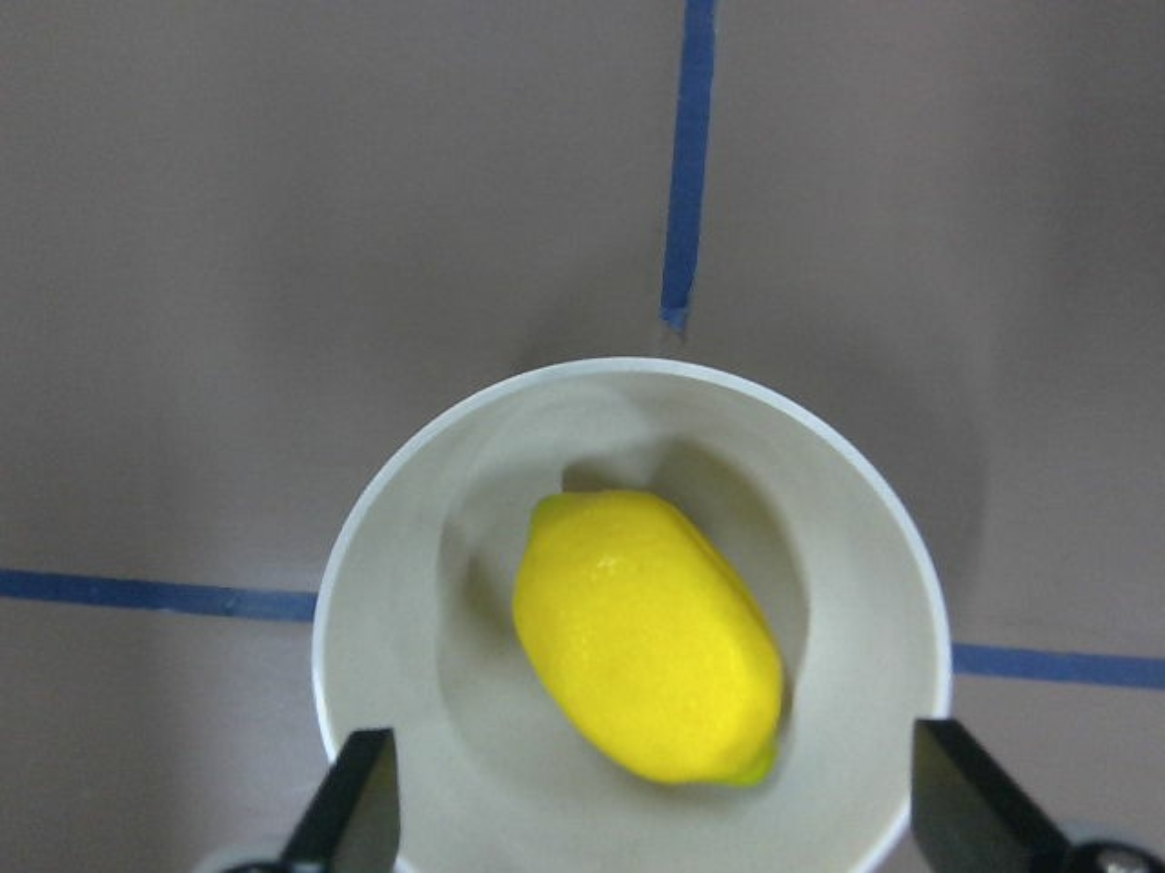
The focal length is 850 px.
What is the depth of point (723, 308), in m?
0.257
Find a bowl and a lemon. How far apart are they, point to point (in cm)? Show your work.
Bowl: at (628, 375), depth ≈ 19.4 cm
Lemon: at (647, 635), depth ≈ 21.1 cm
Gap in the image plane ≈ 6.4 cm
Depth gap = 21.1 - 19.4 = 1.7 cm
Distance = √(gap in the image plane² + depth gap²) = √(6.4² + 1.7²) = 6.6 cm
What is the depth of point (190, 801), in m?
0.288
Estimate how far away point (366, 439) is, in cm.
27.0
